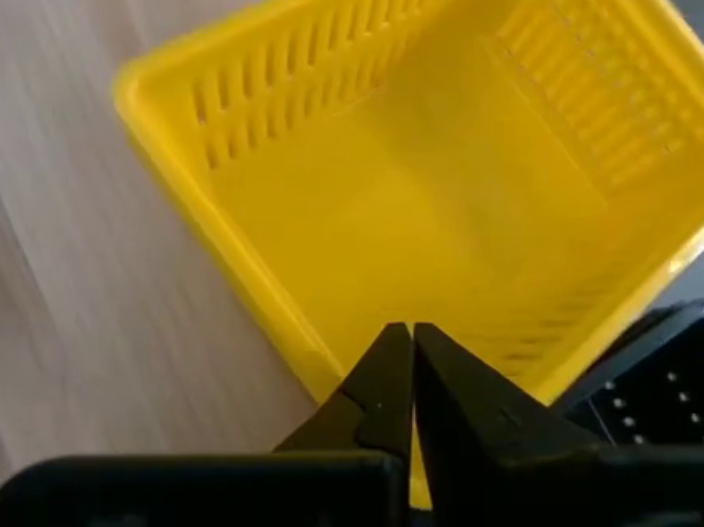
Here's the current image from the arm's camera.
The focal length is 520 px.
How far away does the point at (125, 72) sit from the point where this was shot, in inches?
Its depth is about 7.2 inches.
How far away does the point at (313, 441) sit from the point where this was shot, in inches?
Its depth is about 2.4 inches.
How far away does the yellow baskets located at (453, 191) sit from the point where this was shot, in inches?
Its depth is about 13.1 inches.
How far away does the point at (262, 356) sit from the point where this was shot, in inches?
Its depth is about 12.5 inches.
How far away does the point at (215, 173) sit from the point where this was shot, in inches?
Its depth is about 11.8 inches.
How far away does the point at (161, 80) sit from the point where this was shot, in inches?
Its depth is about 7.6 inches.
